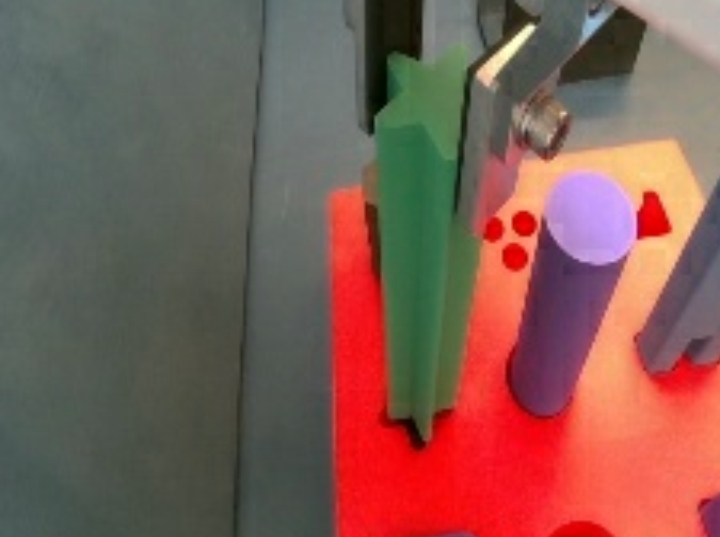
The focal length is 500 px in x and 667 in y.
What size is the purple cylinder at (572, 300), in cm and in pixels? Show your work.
Physical span ≈ 10.0 cm
Edges: (547, 413), (601, 173)
Span in the image = √((601 − 547)² + (413 − 173)²) = 246 px
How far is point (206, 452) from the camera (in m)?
0.28
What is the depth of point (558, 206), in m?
0.18
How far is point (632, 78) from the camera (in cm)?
42.9
